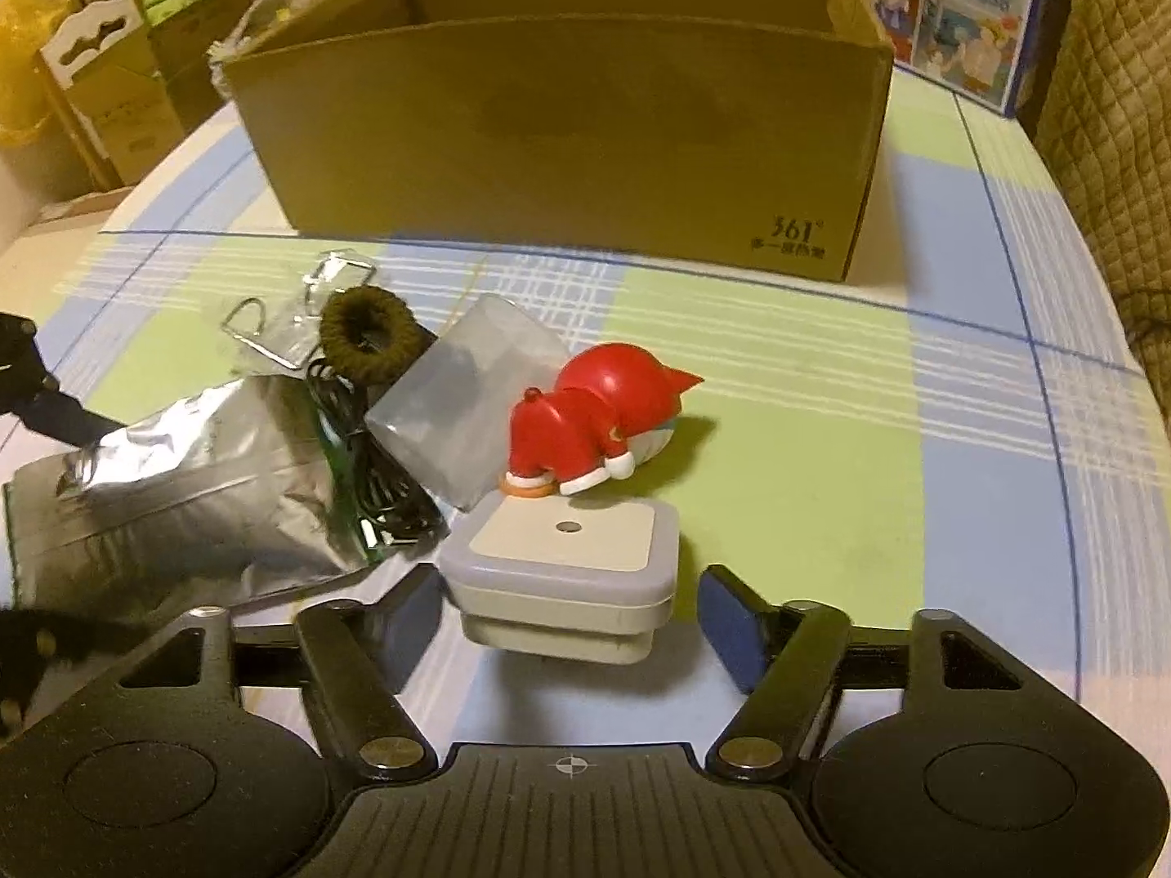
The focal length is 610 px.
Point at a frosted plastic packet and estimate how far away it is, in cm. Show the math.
Location: (466, 397)
Opposite edges: (410, 473), (549, 327)
Apparent size = √((549 − 410)² + (473 − 327)²) = 202 px
Real size ≈ 8.0 cm
Depth = focal length × real size ÷ apparent size = 610 × 8.0 ÷ 202 = 24.2 cm
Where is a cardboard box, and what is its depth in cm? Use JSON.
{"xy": [572, 109], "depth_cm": 24.4}
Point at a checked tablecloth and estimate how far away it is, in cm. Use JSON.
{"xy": [981, 437], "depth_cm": 22.6}
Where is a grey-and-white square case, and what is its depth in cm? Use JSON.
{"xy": [563, 567], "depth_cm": 13.7}
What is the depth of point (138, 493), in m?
0.186
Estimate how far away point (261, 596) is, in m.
0.210
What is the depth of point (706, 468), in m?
0.233
